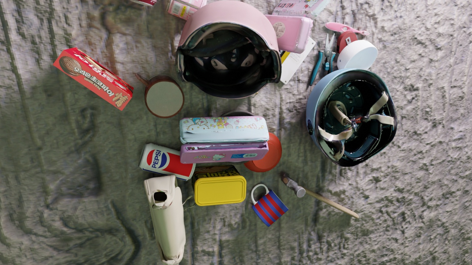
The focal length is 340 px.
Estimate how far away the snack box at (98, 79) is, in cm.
73.3
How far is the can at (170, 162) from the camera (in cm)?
85.8
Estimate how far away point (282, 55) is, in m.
0.835
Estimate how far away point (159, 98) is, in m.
0.739
